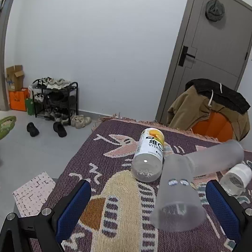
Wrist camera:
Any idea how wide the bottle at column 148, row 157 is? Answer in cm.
Close to 5.8 centimetres.
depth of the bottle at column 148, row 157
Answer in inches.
Close to 11.0 inches.
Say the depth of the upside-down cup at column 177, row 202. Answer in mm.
181 millimetres from the camera.
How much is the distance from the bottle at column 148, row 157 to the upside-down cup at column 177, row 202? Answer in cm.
Close to 11.8 centimetres.
